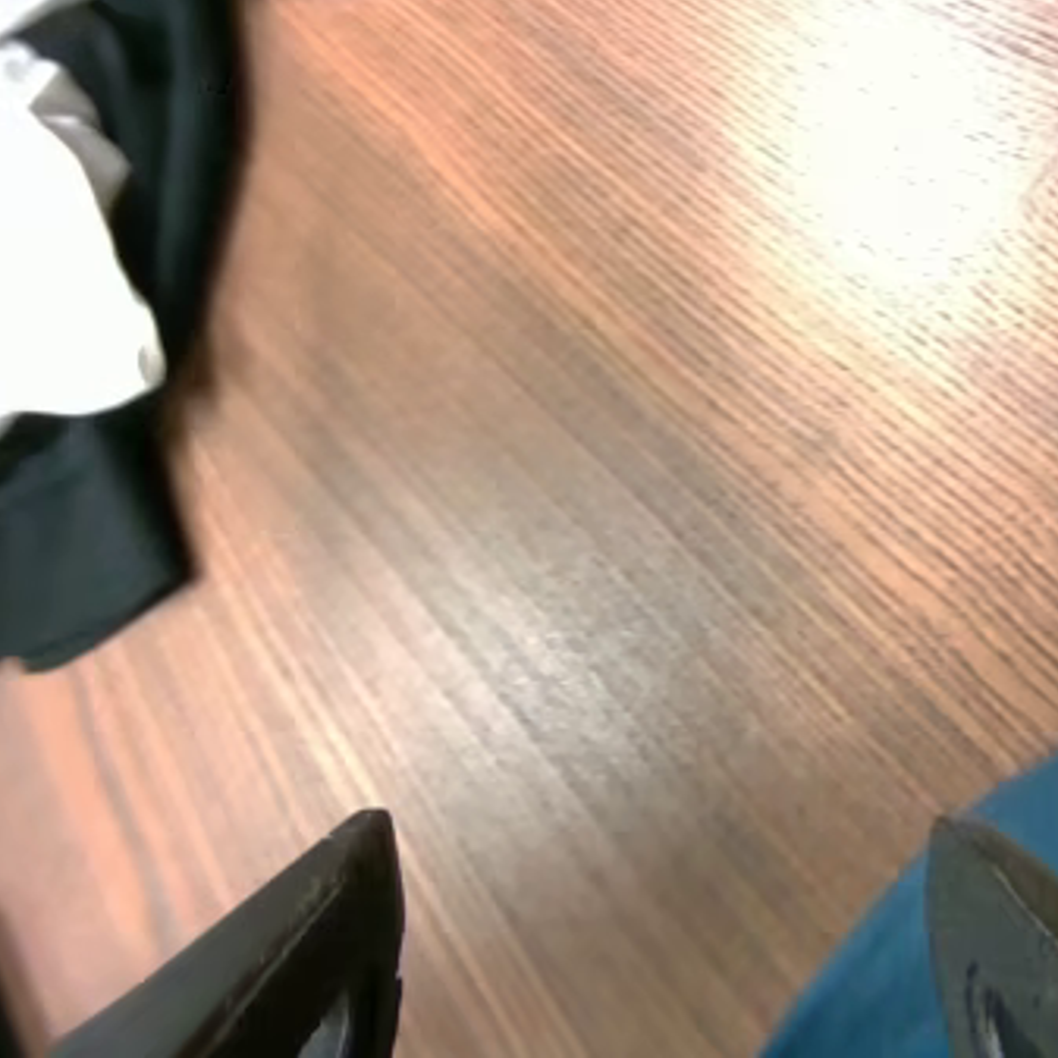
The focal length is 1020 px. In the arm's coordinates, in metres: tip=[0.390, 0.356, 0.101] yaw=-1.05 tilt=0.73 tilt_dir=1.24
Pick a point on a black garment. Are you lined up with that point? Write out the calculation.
Black garment: at (29, 550)
Going straight down, the gripper lands at: (990, 732)
Gap right in the image ≈ -0.345 m
Gap up in the image ≈ 0.038 m
Image right, in the arm's axes = (cos(yaw), sin(yaw)) = (cos(-1.05), sin(-1.05)) = (0.498, -0.867)
Image up, in the arm's axes = (-sin(yaw), cos(yaw)) = (0.867, 0.498)
Move = gap right · image right + gap up · image up = -0.345 · (0.498, -0.867) + 0.038 · (0.867, 0.498) = (-0.139, 0.318) m
New position = tip + move = (0.390, 0.356) + (-0.139, 0.318) = (0.251, 0.674) m
Distance to move = √((-0.139)² + 0.318²) = 0.347 m
Lined up (within 0.02 m)? 0.347 ≥ 0.02, so no
